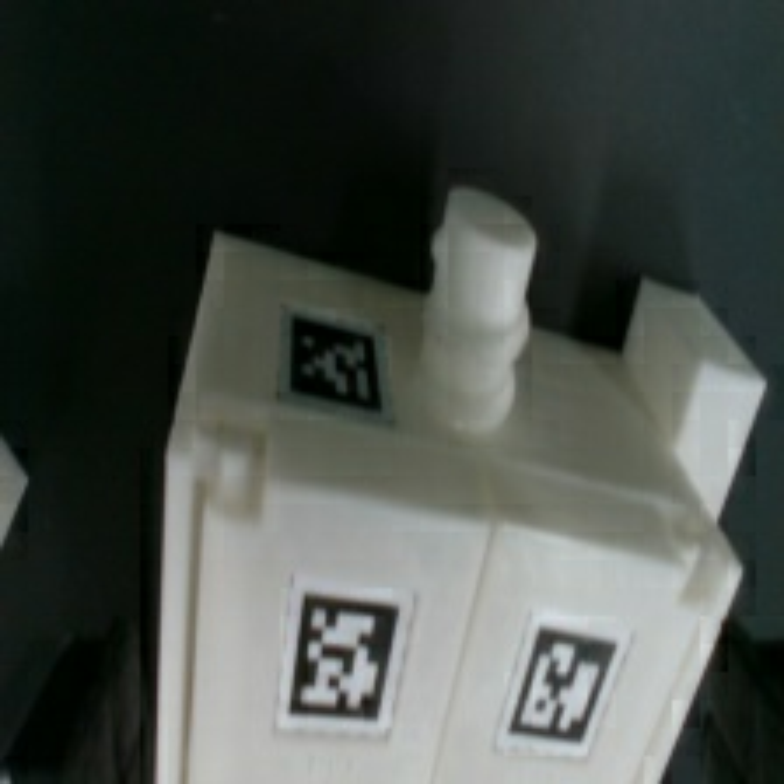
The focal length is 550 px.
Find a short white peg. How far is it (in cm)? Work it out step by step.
Position in the image: (481, 299)
Edge pixels: (429, 305), (530, 316)
Size in pixels = sqrt((530 - 429)^2 + (316 - 305)^2) = 102 px
Actual size: about 2.3 cm
Depth = focal length * actual size / size in pixels = 550 * 2.3 / 102 = 12.4 cm
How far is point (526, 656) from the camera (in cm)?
12.4
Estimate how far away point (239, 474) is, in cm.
10.2
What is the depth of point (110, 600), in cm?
17.4
